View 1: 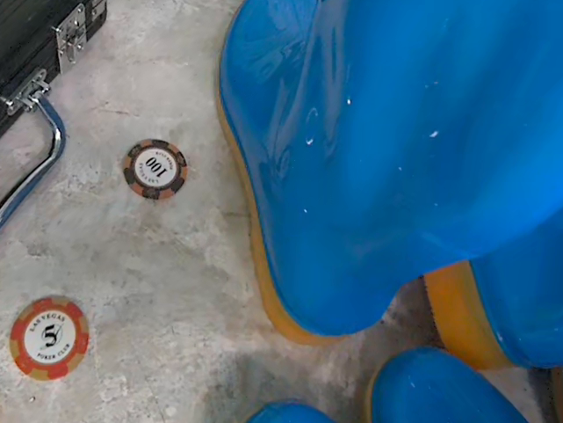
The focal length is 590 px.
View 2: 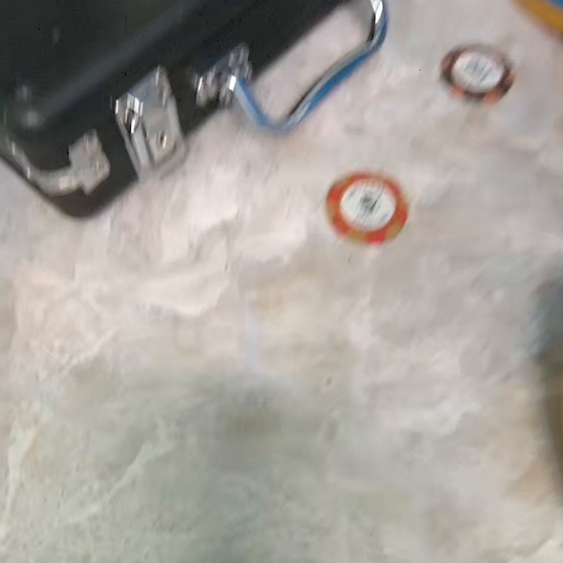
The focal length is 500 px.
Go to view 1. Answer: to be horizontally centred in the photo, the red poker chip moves right.
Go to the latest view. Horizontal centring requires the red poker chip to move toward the left.
